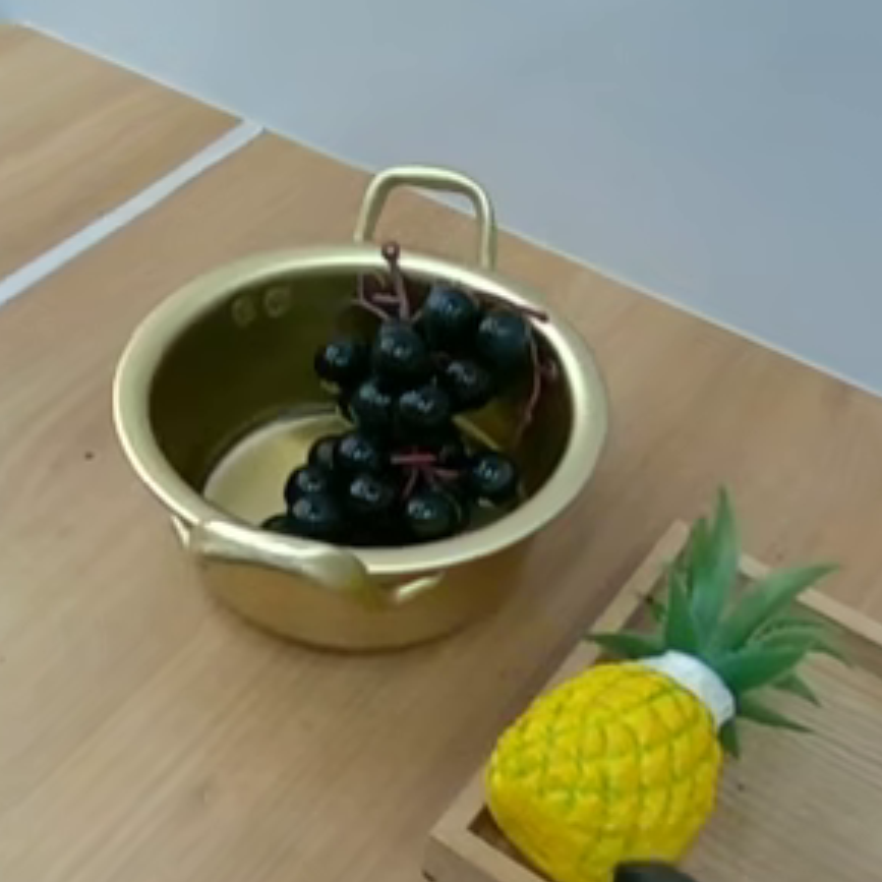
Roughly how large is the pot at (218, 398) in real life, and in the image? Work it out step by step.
Actual span: about 16.0 cm
Opposite edges: (266, 253), (485, 613)
Span in pixels = sqrt((485 - 266)^2 + (613 - 253)^2) = 421 px
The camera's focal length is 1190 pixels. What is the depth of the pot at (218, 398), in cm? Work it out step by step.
Depth = focal length * actual span / span in pixels = 1190 * 16.0 / 421 = 45.2 cm
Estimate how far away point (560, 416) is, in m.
0.42
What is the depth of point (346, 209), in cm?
59.2
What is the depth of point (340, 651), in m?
0.42
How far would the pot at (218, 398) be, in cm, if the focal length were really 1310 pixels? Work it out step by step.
Depth = focal length * actual span / span in pixels = 1310 * 16.0 / 421 = 49.8 cm
